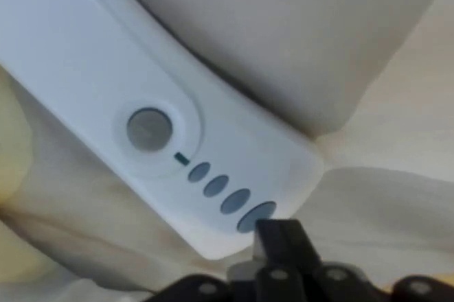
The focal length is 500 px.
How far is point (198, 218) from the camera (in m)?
0.19
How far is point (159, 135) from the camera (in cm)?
16.6
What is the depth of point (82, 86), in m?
0.16
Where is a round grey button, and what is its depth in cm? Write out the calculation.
Position in the image: (150, 130)
Edge pixels: (127, 133), (171, 126)
Size in pixels = √((171 - 127)² + (133 - 126)²) = 45 px
Real size ≈ 1.5 cm
Distance from the camera = focal length · real size / size in pixels = 500 · 1.5 / 45 = 16.7 cm
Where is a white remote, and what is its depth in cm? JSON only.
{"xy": [91, 66], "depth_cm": 15.8}
